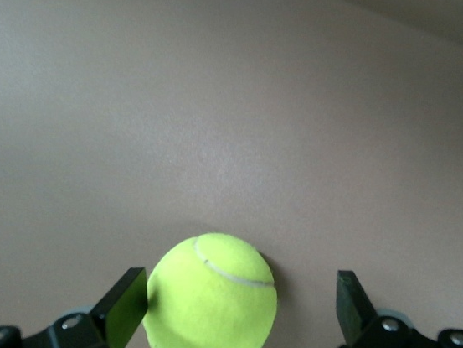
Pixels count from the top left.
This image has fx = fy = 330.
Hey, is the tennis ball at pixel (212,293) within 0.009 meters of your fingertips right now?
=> Nope.
